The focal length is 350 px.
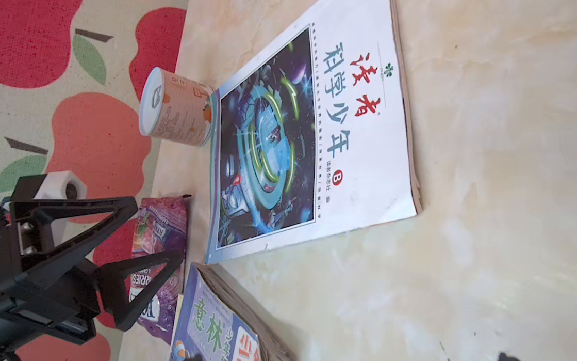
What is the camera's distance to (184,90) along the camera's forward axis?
42.1 centimetres

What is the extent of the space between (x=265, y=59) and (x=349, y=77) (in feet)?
0.42

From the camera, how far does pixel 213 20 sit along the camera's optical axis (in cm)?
49.2

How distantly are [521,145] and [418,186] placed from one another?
0.06 meters

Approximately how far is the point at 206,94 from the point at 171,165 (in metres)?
0.14

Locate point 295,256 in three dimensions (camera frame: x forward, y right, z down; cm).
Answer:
(28.0, 0.7, 5.7)

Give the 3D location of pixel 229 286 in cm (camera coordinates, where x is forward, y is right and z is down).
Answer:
(35.5, -5.5, 9.8)

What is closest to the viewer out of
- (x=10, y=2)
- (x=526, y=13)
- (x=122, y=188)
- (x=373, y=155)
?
(x=526, y=13)

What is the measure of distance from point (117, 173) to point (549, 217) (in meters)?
0.62

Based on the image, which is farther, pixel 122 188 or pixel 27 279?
pixel 122 188

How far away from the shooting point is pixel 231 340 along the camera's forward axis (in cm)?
31.5

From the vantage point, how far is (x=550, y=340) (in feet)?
0.44

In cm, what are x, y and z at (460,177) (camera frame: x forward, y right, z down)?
(17.8, 9.5, -0.2)

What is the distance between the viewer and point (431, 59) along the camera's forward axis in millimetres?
203

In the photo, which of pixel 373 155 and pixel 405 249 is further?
pixel 373 155

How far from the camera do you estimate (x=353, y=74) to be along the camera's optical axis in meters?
0.25

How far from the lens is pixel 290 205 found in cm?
28.7

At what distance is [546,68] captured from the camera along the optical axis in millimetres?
151

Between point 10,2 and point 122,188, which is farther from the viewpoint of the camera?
point 122,188

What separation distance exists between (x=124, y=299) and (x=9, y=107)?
0.36m

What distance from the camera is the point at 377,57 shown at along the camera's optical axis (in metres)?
0.23

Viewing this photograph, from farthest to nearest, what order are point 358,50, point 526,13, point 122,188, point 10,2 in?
point 122,188, point 10,2, point 358,50, point 526,13

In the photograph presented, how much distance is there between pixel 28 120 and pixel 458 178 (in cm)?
59.3
